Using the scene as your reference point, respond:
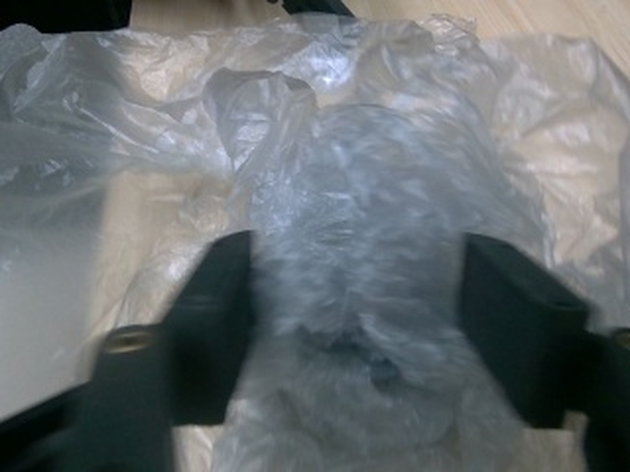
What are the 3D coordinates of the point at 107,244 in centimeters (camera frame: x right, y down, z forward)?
(-7.7, 0.3, 15.8)

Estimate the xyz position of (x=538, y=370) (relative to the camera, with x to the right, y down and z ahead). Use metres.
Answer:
(0.036, 0.021, 0.067)

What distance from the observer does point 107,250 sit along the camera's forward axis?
6.16 inches

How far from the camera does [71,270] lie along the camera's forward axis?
153mm

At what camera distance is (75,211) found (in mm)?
166

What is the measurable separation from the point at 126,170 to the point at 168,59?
2.33 inches

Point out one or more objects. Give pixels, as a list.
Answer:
- bag [367,295]

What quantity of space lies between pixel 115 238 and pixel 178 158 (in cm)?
4.0

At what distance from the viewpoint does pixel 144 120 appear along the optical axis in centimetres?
17.9

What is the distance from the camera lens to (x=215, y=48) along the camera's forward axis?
7.72 inches

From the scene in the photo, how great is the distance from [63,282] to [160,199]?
1.76 inches

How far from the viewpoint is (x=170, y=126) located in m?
0.178

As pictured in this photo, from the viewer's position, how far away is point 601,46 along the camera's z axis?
0.217 m

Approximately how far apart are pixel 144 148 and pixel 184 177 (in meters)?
0.021

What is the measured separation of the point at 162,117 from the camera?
180 millimetres
